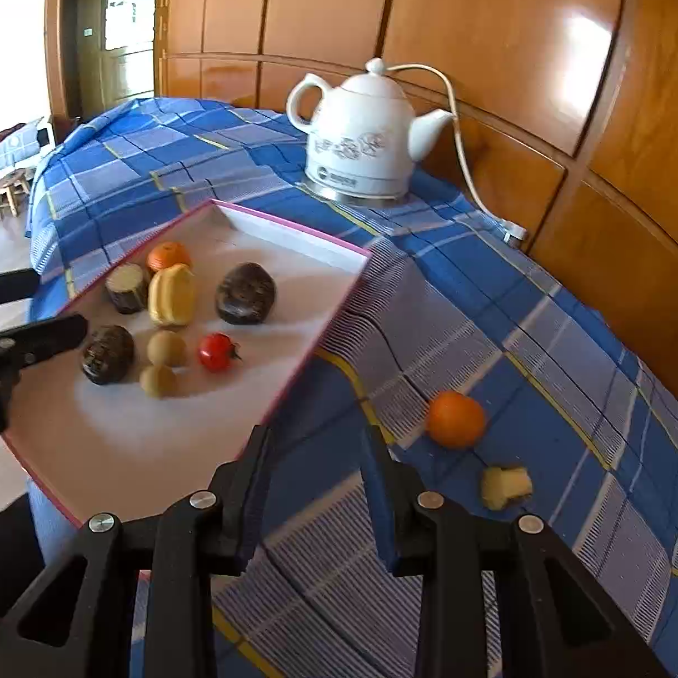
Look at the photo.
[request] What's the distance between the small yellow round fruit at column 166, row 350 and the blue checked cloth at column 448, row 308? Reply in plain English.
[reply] The small yellow round fruit at column 166, row 350 and the blue checked cloth at column 448, row 308 sit about 25.1 centimetres from each other.
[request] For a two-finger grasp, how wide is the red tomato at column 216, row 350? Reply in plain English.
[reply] Width-wise, the red tomato at column 216, row 350 comes in at 2.6 centimetres.
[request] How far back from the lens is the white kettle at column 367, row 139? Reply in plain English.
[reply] In this image, the depth of the white kettle at column 367, row 139 is roughly 35.1 centimetres.
